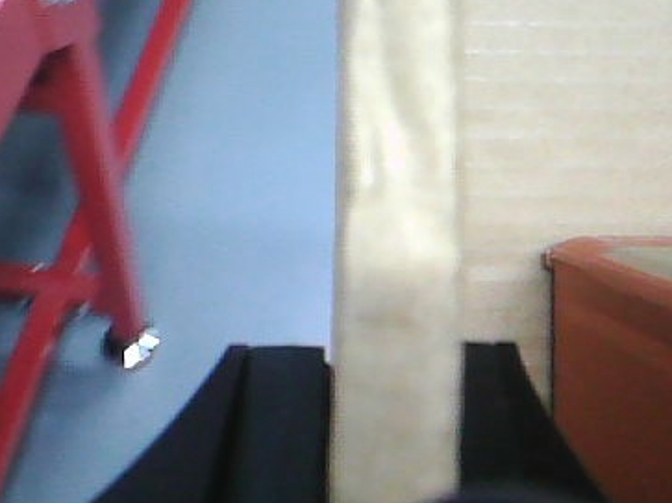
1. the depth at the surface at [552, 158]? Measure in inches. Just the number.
10.3
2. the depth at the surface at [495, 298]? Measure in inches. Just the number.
10.3
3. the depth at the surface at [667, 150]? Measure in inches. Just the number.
10.3
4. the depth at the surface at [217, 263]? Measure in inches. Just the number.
44.1
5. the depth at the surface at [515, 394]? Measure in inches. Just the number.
4.0
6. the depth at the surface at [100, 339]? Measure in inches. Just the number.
43.2
